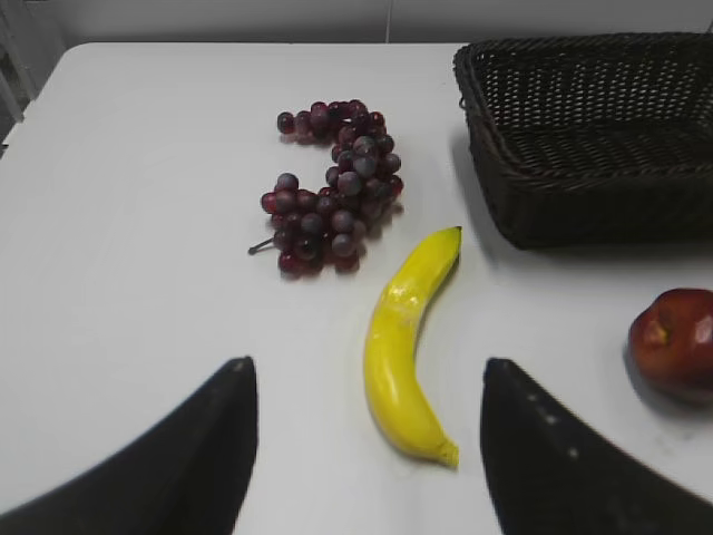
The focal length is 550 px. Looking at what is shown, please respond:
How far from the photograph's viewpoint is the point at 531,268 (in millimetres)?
462

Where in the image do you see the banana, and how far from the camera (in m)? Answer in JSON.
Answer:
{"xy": [407, 341], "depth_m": 0.375}

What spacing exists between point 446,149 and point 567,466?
517 mm

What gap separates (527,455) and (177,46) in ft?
2.389

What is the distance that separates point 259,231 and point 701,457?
36.7 cm

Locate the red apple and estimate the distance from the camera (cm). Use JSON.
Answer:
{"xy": [673, 339], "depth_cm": 35.0}

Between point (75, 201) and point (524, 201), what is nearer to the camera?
point (524, 201)

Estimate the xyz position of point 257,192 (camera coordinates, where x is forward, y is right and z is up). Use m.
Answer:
(0.523, -0.094, 0.054)

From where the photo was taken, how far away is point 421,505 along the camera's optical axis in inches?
12.95

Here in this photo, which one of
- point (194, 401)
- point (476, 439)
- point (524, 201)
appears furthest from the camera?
point (524, 201)

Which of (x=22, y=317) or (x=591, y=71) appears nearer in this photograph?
(x=22, y=317)

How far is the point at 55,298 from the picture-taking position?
43.1cm

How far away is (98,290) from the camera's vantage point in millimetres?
437

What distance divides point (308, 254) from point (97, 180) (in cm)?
23.5

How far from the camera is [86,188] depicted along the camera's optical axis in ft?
1.704

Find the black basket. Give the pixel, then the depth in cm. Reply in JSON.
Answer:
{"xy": [589, 145], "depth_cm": 55.4}

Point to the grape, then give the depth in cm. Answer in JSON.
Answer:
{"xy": [332, 184], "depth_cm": 48.5}

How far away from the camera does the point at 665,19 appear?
746 millimetres

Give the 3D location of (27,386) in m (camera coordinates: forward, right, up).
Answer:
(0.380, -0.226, -0.094)

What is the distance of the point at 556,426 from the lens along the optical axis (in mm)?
88

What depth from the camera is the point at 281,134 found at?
58.6 centimetres
